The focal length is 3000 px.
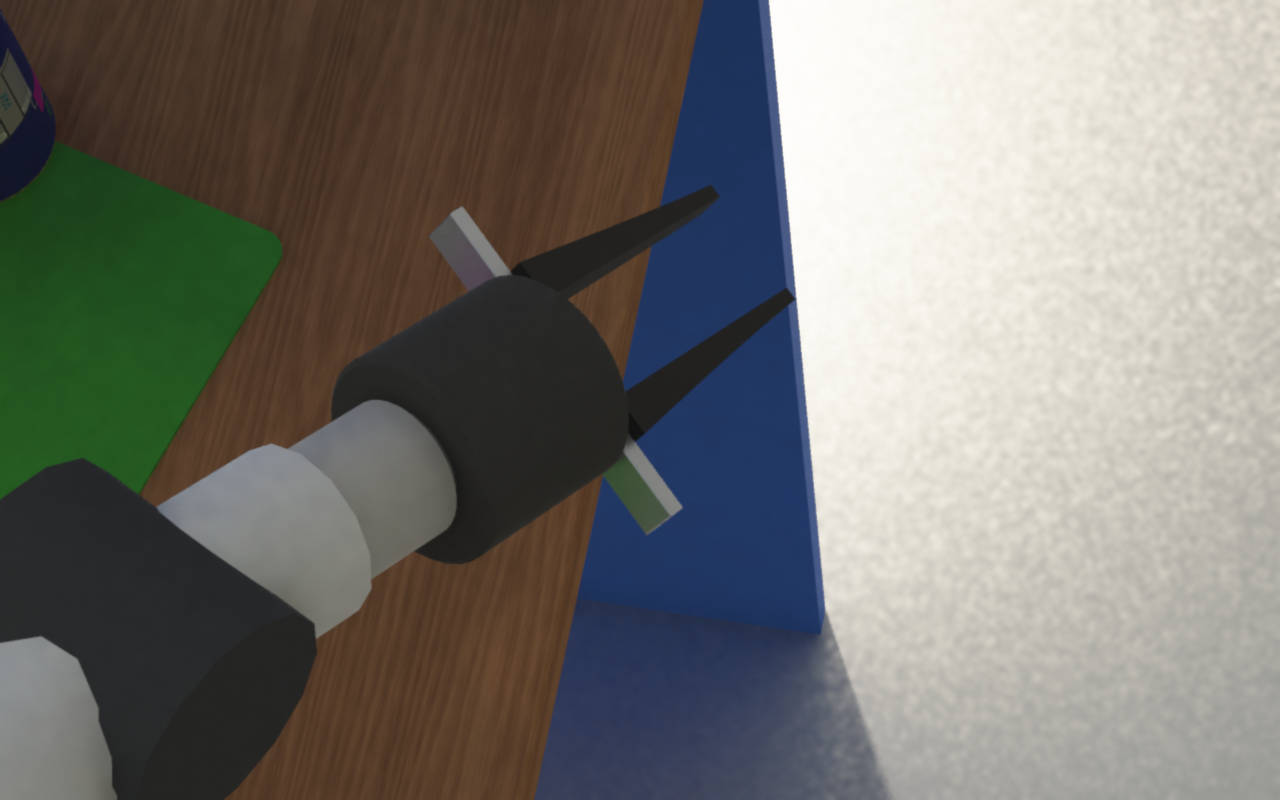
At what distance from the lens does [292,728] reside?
1.135 m

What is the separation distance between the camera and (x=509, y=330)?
2.974 ft

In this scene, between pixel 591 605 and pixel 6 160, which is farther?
pixel 591 605

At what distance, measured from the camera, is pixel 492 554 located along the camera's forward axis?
1158 mm

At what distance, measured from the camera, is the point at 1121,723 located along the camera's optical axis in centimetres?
208.7

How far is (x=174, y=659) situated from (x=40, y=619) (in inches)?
1.58

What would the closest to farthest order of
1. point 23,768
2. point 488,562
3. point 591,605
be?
point 23,768
point 488,562
point 591,605

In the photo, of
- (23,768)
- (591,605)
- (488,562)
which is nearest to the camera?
(23,768)

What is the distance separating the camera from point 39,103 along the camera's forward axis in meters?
1.225

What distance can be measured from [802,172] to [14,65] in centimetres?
116.4

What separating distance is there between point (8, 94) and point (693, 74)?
0.382m

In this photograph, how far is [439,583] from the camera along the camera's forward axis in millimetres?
1155

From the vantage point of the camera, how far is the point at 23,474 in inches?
46.77

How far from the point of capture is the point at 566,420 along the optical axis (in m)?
0.905

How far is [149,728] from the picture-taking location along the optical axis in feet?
2.602

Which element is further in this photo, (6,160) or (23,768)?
(6,160)

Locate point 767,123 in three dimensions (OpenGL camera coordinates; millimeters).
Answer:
(63, 137, -1483)

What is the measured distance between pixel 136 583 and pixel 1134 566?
141.5 centimetres

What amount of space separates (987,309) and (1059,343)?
60mm

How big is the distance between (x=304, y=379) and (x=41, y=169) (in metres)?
0.150

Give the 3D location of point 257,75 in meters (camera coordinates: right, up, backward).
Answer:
(-0.161, 0.136, -1.259)

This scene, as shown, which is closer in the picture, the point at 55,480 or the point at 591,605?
the point at 55,480

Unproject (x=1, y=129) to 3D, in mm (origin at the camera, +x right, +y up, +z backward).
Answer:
(-256, 108, -1200)
